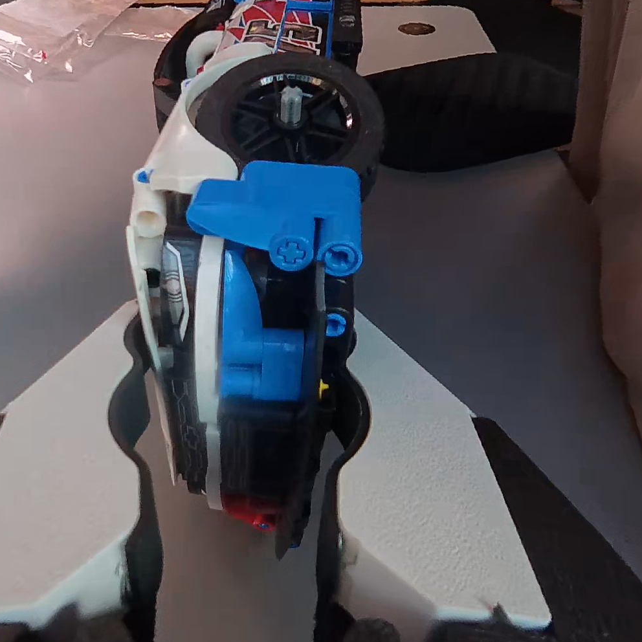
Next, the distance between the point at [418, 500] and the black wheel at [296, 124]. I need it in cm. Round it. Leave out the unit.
8
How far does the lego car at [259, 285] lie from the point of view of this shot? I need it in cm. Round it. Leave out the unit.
10
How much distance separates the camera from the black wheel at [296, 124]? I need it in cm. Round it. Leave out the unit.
12
